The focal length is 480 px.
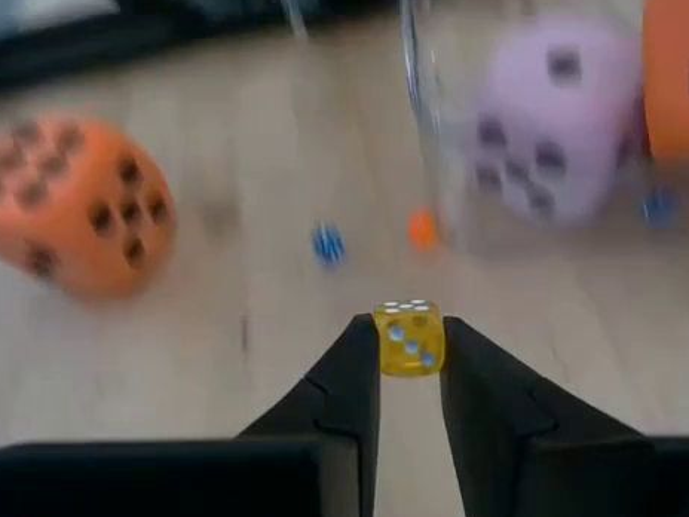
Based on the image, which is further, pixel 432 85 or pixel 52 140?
pixel 432 85

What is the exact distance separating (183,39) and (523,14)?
0.291m

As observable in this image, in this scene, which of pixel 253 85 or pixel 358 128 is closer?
pixel 358 128

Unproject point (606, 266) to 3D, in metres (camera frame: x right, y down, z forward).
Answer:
(0.150, 0.005, 0.268)

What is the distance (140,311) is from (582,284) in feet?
0.871

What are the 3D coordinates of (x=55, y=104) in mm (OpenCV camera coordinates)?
(-249, -133, 426)

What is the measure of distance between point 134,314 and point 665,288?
312 mm

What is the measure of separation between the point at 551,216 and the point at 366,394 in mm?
240

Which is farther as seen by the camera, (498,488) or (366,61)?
(366,61)

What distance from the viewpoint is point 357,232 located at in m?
0.309

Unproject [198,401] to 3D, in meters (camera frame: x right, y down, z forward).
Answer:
(-0.081, 0.079, 0.271)

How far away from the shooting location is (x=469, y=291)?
276mm

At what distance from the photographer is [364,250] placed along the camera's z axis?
302 millimetres

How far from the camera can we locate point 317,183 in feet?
1.098

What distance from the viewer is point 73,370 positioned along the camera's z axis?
0.294m

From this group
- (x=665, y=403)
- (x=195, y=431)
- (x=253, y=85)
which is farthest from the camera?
(x=253, y=85)

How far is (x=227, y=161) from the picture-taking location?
0.359 meters

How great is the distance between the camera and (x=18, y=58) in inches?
17.38

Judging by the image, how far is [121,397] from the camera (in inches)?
11.04

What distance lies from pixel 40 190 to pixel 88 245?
0.036 m

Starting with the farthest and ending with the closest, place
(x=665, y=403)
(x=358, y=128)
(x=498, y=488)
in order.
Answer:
(x=358, y=128) > (x=665, y=403) > (x=498, y=488)

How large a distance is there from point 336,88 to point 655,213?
0.795 feet

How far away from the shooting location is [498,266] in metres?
0.280
